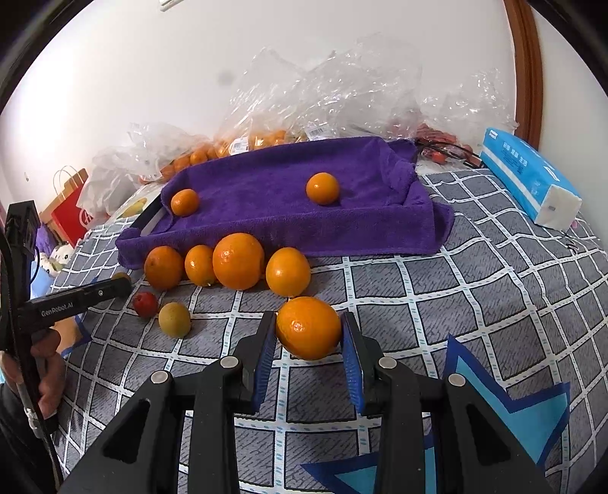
<question>Towing the orange @ (x=309, y=328) and the smaller mandarin @ (x=322, y=187) away from the lens together, is the smaller mandarin @ (x=322, y=187) the trailing one?</question>
<answer>no</answer>
<question>With two side-by-side cameras at this spot, which would have the smaller pixel offset between views: the orange @ (x=309, y=328) or the smaller mandarin @ (x=322, y=187)?</question>
<answer>the smaller mandarin</answer>
